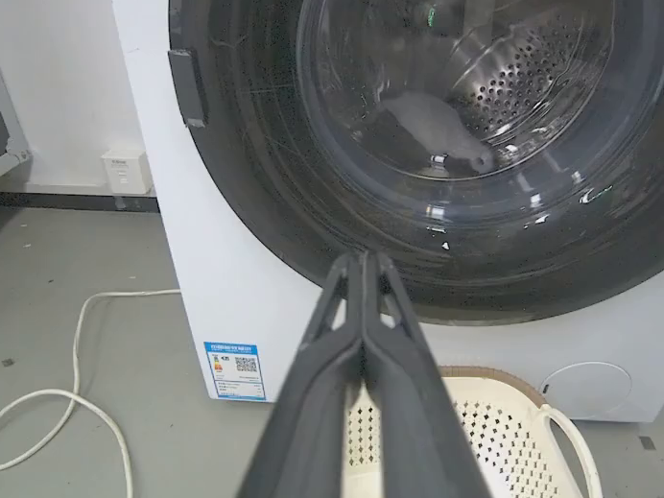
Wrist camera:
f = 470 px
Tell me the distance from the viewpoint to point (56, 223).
Approximately 117.2 cm.
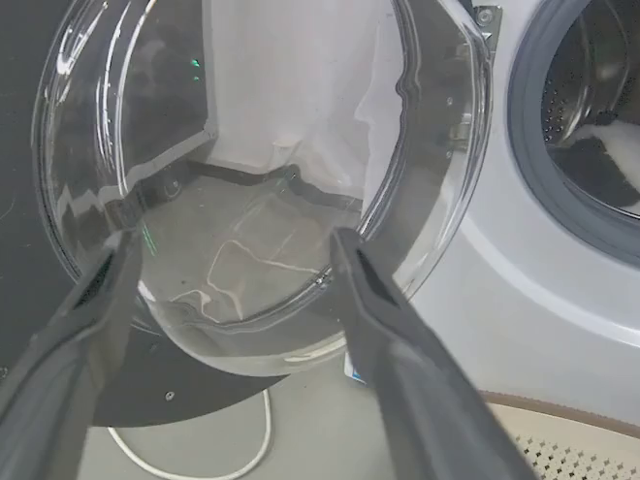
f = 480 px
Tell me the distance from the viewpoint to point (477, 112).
Approximately 32.3 cm.
